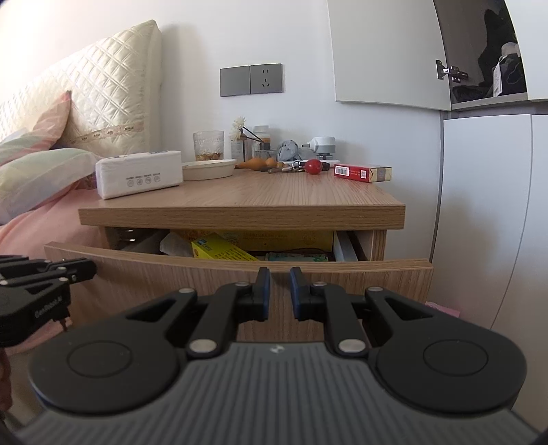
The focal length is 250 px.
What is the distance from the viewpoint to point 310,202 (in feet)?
0.795

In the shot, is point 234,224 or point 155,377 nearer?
point 155,377

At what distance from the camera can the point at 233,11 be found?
0.567m

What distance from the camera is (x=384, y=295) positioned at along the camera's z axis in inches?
3.44

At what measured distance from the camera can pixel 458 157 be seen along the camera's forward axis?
0.537m

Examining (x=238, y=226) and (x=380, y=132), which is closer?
(x=238, y=226)

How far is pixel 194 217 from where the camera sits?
0.815 ft

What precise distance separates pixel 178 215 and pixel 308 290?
18.8 centimetres

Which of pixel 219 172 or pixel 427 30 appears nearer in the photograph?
pixel 219 172

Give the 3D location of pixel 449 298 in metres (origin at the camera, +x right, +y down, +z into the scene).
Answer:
(0.484, 0.245, 0.572)

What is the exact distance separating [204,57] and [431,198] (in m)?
0.783

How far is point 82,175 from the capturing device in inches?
15.31

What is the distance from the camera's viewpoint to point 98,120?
53.8 cm

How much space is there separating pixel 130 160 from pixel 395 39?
705 mm

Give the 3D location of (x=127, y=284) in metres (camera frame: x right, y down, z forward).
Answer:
(-0.122, 0.059, 0.174)

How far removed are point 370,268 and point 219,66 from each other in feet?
2.257

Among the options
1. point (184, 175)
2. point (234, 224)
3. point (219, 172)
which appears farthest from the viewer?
point (219, 172)

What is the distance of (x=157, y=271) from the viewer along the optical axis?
0.163 m

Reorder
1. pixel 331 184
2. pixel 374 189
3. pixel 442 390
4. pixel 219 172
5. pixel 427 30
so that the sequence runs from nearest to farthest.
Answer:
pixel 442 390 → pixel 374 189 → pixel 331 184 → pixel 219 172 → pixel 427 30

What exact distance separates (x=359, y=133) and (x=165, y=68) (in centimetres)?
60.1

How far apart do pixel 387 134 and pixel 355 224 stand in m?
0.511

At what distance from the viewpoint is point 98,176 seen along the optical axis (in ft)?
1.026

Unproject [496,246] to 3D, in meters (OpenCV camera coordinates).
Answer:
(0.466, 0.075, 0.393)
